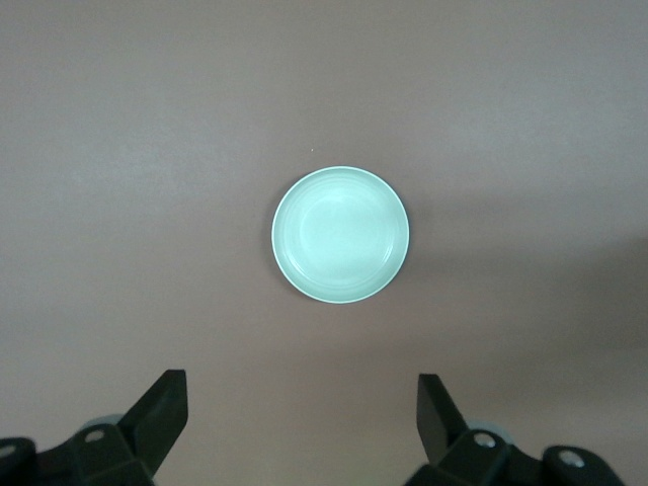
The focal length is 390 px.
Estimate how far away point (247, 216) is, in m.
0.53
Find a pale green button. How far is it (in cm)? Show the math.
Position in the image: (340, 228)
Opposite edges: (340, 166), (340, 303)
Size in pixels = 303 − 166 = 137 px
Actual size ≈ 18.1 cm
Depth = focal length × actual size / size in pixels = 390 × 18.1 / 137 = 51.5 cm
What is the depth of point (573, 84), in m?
0.50
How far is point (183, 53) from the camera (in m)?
0.49
